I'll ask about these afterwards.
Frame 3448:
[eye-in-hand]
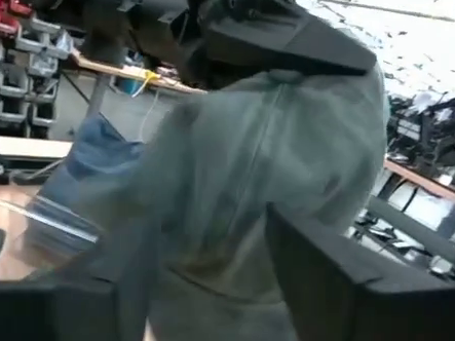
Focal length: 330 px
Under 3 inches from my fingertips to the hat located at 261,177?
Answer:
Yes
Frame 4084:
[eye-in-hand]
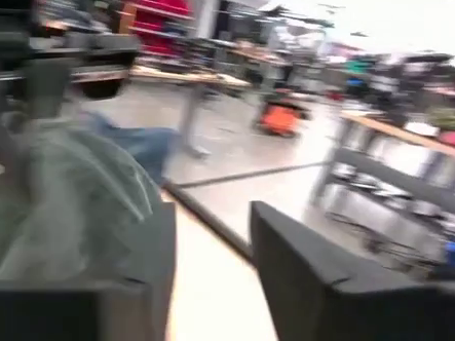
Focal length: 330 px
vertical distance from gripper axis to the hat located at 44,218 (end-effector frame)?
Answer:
Down by 1.2 inches
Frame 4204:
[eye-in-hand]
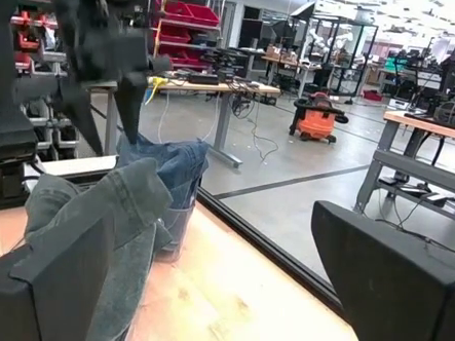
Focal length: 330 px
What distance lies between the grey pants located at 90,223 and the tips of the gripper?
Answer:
Approx. 1.6 inches
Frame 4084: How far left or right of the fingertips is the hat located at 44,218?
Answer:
Left by 3.0 inches
